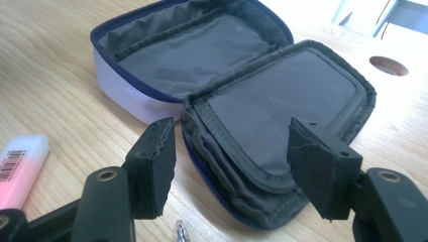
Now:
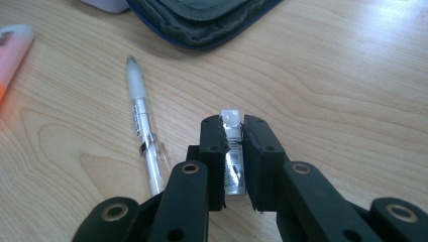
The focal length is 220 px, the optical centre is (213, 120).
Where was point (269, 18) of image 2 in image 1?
hidden
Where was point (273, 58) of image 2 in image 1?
out of view
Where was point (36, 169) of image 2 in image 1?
out of view
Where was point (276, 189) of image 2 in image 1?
on the gripper
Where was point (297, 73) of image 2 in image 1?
out of view
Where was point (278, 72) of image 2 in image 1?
out of view
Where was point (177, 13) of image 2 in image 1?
[251, 181]
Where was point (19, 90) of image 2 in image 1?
out of view
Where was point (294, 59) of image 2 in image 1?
out of view
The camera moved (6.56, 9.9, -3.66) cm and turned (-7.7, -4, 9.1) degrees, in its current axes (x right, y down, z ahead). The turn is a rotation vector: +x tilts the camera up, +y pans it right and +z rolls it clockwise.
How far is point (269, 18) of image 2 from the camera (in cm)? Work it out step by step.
Match in image 1: hidden, so can't triangulate
Depth ~ 20.9 cm
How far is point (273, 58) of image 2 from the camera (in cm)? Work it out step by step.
Match in image 1: out of view, so can't triangulate
Depth ~ 17.6 cm
